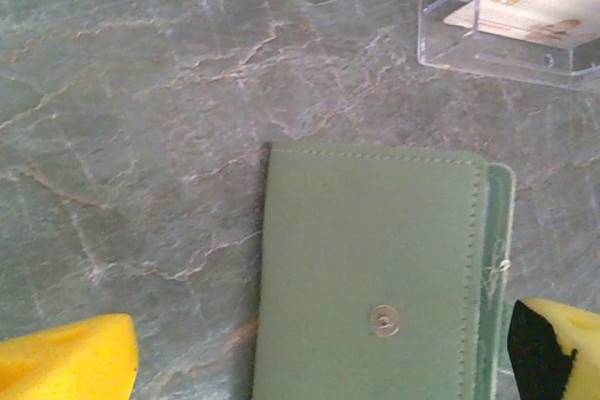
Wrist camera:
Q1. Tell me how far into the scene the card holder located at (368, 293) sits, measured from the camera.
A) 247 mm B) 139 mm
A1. B

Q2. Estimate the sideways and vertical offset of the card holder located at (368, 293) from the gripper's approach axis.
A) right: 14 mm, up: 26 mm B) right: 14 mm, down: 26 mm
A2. B

